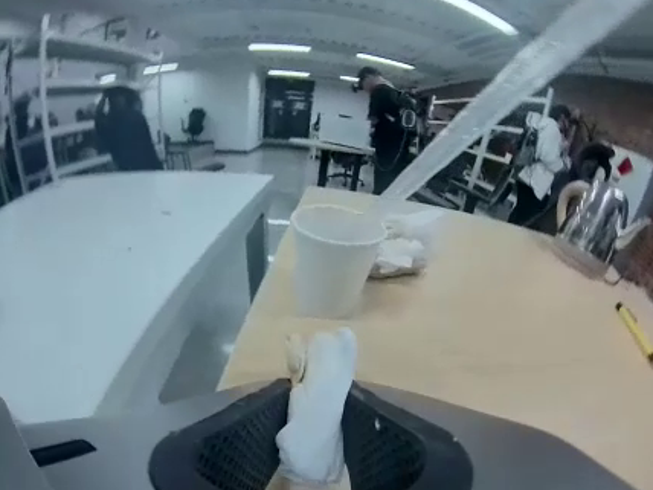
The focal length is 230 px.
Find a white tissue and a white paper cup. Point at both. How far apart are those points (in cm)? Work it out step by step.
White tissue: pixel (310, 441), depth ≈ 9.1 cm
White paper cup: pixel (321, 226), depth ≈ 19.7 cm
Gap in the image plane ≈ 11.6 cm
Depth gap = 19.7 - 9.1 = 10.6 cm
Total distance = √(gap in the image plane² + depth gap²) = √(11.6² + 10.6²) = 15.7 cm
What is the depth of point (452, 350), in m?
0.160
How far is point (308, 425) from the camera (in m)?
0.094
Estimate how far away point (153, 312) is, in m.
0.161
